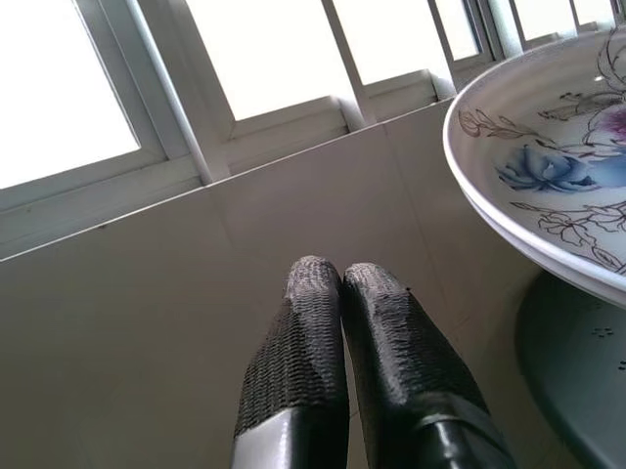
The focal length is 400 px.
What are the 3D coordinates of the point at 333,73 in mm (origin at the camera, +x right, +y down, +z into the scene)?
(19, -181, 450)

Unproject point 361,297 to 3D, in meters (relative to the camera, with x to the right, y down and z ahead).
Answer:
(0.009, 0.013, 0.081)

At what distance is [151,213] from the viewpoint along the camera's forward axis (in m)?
0.274

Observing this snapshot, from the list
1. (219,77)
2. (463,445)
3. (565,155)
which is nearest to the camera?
(463,445)

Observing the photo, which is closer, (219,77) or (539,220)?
(539,220)

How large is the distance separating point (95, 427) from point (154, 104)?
0.263 meters

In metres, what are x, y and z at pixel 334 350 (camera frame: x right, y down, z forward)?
(0.003, 0.019, 0.065)

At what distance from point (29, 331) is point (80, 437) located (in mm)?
73

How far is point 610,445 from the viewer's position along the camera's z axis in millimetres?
254

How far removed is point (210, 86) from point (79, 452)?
30.5cm

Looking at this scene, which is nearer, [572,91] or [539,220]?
[539,220]

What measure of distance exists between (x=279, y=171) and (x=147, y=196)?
0.124 meters

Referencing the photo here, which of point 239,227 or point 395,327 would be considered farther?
point 239,227

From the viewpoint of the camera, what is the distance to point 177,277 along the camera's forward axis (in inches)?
11.08

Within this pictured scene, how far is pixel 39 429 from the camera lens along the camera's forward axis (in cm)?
23.6

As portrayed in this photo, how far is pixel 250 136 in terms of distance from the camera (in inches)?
15.96

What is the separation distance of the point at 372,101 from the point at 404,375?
0.472 meters

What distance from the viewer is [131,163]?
0.351m

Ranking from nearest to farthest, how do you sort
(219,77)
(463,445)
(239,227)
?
(463,445)
(239,227)
(219,77)

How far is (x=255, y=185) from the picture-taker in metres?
0.317

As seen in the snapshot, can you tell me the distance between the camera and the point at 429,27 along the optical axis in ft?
1.760

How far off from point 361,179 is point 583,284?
0.890 feet

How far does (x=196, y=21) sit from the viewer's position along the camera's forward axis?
0.379 meters
